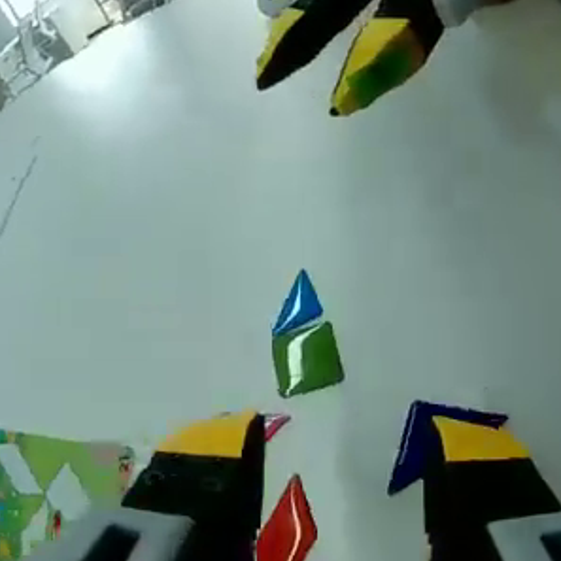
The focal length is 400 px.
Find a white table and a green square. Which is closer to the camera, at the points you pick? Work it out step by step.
White table: pixel (133, 189), depth ≈ 31.6 cm
Green square: pixel (306, 359), depth ≈ 19.0 cm
Compare the depths: 19.0 < 31.6
Answer: green square
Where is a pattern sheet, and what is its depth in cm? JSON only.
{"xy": [48, 482], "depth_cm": 15.5}
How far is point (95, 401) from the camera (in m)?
0.21
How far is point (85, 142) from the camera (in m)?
0.41
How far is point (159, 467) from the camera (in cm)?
7.6
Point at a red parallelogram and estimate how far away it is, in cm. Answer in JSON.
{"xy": [286, 539], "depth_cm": 14.1}
